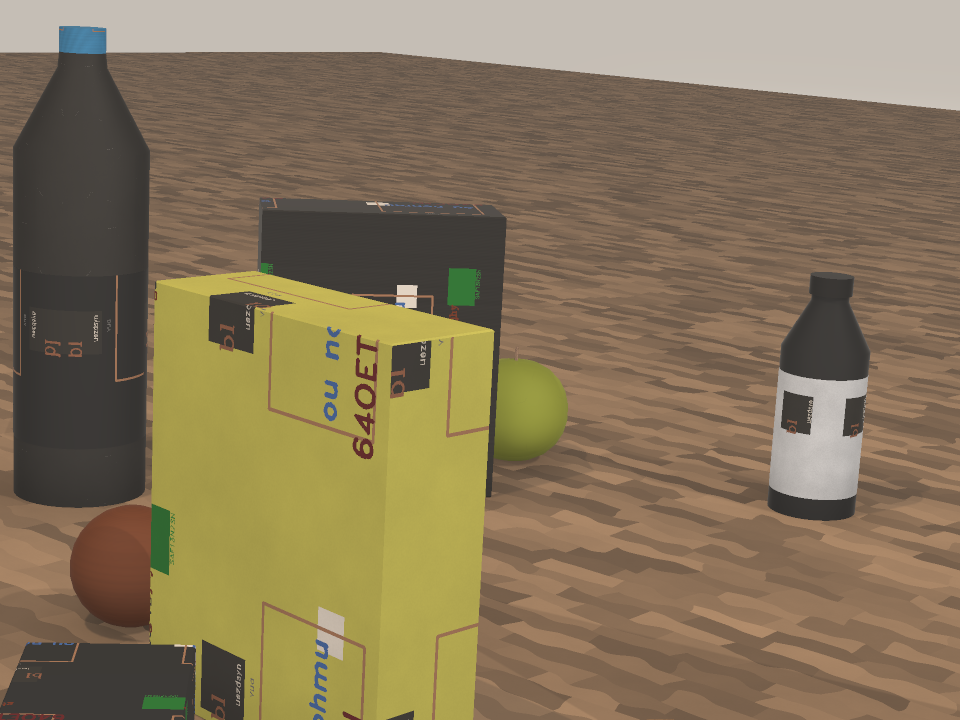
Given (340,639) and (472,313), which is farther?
(472,313)

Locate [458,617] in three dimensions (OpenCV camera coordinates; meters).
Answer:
(-0.010, 0.116, 0.835)

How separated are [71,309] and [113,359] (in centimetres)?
4.4

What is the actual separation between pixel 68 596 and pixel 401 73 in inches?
193.90

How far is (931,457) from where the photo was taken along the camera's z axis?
58.13 inches

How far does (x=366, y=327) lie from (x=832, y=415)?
552 millimetres

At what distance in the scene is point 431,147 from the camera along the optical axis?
3.658 meters

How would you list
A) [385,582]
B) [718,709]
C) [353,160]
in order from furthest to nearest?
[353,160] > [718,709] > [385,582]

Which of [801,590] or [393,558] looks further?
[801,590]

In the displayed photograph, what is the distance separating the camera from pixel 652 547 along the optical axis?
121.0 centimetres

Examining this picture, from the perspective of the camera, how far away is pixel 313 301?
33.83 inches

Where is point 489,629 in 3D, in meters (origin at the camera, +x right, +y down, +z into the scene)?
(0.005, 0.152, 1.046)

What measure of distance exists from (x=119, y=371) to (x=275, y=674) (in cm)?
41.5

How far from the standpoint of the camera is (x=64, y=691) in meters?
0.759

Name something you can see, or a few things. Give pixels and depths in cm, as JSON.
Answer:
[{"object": "box", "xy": [317, 499], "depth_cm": 82.2}, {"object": "ball", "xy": [115, 566], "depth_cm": 98.6}]

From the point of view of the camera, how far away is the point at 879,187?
3373 millimetres

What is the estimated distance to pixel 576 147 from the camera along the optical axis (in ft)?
12.504

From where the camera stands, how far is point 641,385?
1676 millimetres
